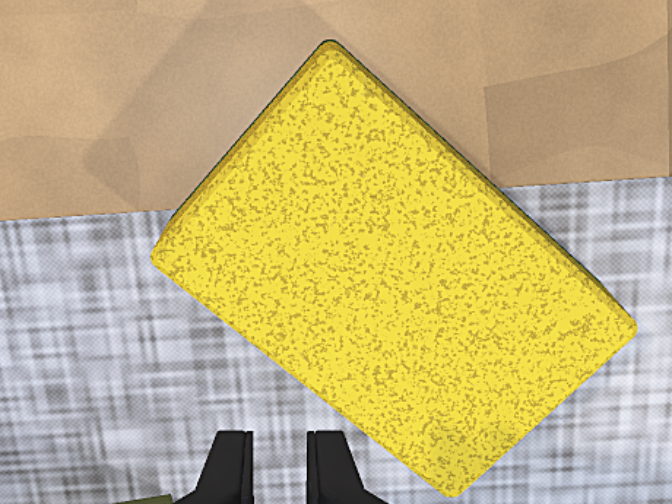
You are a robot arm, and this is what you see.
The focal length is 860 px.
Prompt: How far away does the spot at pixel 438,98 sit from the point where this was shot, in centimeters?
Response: 24.0 cm

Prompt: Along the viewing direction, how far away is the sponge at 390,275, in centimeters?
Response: 22.1 cm

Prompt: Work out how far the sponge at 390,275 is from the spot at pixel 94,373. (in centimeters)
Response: 10.4 cm

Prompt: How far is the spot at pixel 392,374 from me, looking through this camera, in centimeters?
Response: 23.0 cm

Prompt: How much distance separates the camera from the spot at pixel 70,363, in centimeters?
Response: 26.3 cm

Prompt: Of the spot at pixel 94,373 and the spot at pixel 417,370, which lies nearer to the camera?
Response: the spot at pixel 417,370

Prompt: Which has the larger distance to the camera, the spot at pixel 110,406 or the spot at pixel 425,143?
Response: the spot at pixel 110,406

